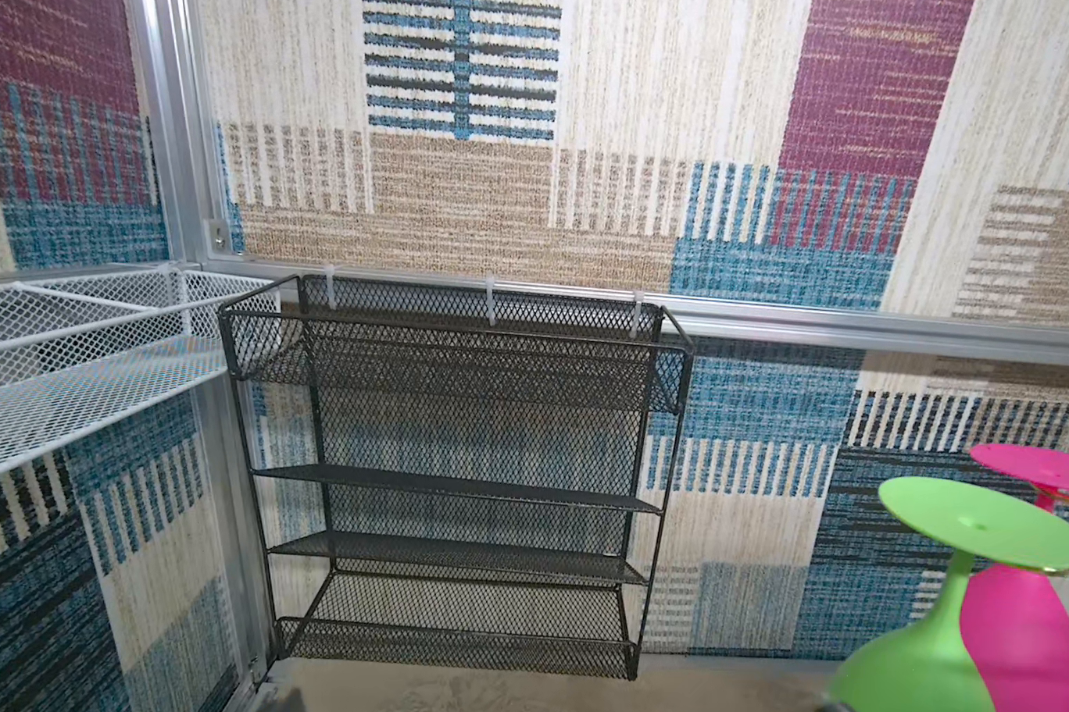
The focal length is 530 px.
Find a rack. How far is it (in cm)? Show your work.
Location: (481, 471)
Edge pixels: (247, 461), (668, 490)
Apparent size = √((668 - 247)² + (490 - 461)²) = 422 px
Physical size ≈ 44.9 cm
Depth = focal length · physical size / apparent size = 530 · 44.9 / 422 = 56.4 cm
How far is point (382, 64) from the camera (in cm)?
43.5
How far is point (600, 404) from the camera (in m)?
0.457
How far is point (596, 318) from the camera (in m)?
0.474
